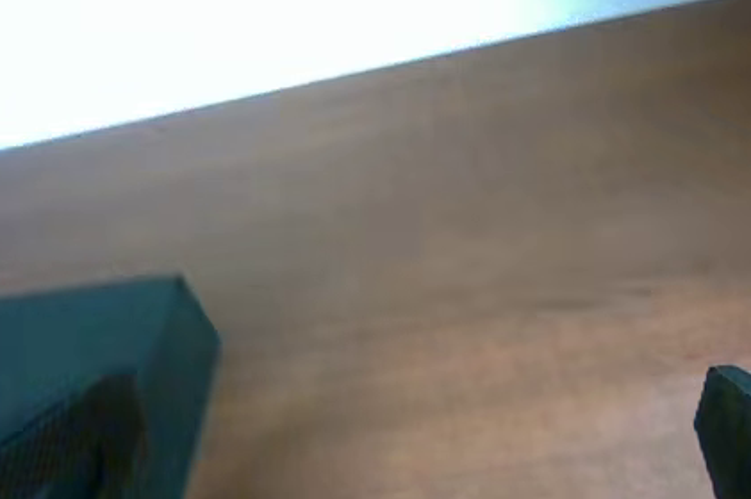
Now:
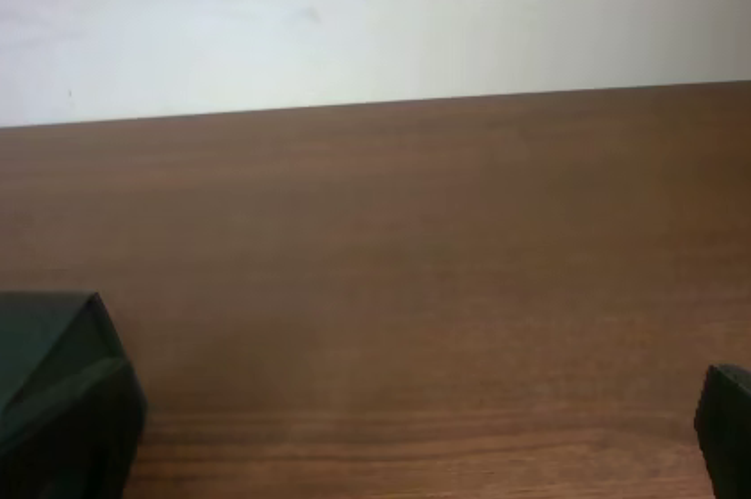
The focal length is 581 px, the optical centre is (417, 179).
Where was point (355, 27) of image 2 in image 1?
[314, 15]
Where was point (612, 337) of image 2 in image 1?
[530, 248]
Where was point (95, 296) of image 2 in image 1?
[180, 276]
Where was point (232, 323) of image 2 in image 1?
[263, 277]
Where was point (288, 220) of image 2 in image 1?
[288, 191]
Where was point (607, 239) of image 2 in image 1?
[529, 174]
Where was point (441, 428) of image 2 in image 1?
[417, 326]
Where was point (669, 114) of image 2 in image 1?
[584, 53]
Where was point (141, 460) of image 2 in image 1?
[225, 375]
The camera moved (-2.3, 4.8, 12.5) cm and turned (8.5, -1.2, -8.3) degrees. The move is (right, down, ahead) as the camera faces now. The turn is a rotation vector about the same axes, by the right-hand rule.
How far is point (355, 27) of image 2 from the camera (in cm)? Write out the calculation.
In image 1: (314, 15)
Lens distortion: small
With the camera's turn undone = (314, 15) rotated by (-8.5, 1.2, 8.3) degrees = (347, 93)
Parallax in y = 93 - 27 = 66 px
Pixels from centre = 93 - 179 = -86 px
Depth = (focal length * move down - pixels from centre * move ahead) / parallax = (581 * 4.8 - (-86) * 12.5) / 66 = (2788.8 - (-1075)) / 66 = 3863.8 / 66 = 58.5 cm
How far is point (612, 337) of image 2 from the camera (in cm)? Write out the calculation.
In image 1: (530, 248)
Lens distortion: small
With the camera's turn undone = (530, 248) rotated by (-8.5, 1.2, 8.3) degrees = (528, 355)
Parallax in x = 528 - 612 = -84 px
Pixels from centre = 528 - 417 = 111 px
Depth = (focal length * move right - pixels from centre * move ahead) / parallax = (581 * (-2.3) - 111 * 12.5) / (-84) = (-1336.3 - 1387.5) / (-84) = -2723.8 / (-84) = 32.4 cm
